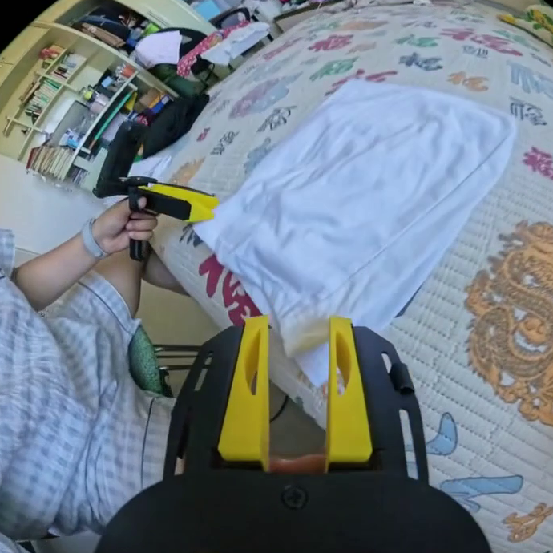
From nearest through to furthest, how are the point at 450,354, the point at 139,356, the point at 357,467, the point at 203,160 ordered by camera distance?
the point at 357,467 → the point at 450,354 → the point at 139,356 → the point at 203,160

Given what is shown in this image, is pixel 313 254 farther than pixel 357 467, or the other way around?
pixel 313 254

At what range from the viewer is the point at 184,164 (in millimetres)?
478

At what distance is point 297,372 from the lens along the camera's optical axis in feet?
0.589

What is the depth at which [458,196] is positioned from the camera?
0.148m

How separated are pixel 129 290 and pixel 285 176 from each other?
38.8 cm

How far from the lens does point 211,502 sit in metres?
0.034

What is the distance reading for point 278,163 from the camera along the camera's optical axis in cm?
26.0

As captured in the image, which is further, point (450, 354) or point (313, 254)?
point (313, 254)

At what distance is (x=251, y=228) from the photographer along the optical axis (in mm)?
243

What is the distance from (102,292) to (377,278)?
44.5 centimetres

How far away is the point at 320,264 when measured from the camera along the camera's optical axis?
19.0cm

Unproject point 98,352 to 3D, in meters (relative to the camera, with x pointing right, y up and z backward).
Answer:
(-0.262, -0.094, -0.257)

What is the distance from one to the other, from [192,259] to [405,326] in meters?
0.290

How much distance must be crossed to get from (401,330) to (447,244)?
7.8 centimetres

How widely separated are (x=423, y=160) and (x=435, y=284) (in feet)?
0.401

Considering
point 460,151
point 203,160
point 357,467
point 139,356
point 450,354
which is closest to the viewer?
point 357,467

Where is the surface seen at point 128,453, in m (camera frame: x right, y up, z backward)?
(-0.170, -0.178, -0.164)

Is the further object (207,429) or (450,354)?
(450,354)

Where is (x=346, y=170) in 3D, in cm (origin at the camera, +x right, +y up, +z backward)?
(6.6, 10.8, -20.8)

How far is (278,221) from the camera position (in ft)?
0.736

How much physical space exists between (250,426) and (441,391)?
0.440 feet

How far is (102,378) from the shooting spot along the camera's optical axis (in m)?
0.231
